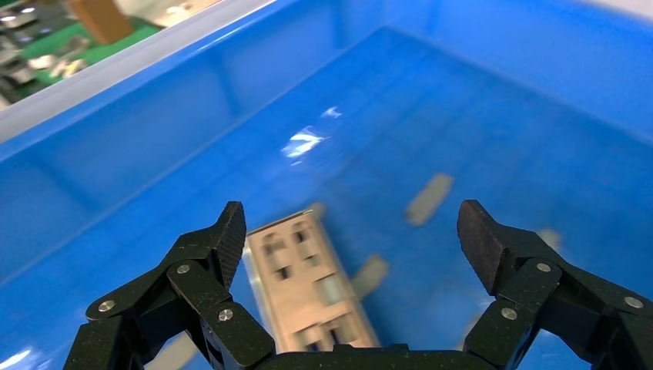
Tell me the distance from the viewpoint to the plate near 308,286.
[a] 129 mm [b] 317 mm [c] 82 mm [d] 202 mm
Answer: [d] 202 mm
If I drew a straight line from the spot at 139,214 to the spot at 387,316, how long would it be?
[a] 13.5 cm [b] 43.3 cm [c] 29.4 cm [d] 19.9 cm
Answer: [d] 19.9 cm
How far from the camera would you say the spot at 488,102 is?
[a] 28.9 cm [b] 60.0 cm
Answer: [a] 28.9 cm
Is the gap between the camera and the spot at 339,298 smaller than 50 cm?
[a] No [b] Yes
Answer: [b] Yes
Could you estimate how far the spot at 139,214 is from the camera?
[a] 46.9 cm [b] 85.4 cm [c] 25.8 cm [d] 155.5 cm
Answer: [c] 25.8 cm
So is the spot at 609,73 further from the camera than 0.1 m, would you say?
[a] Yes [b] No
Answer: [a] Yes
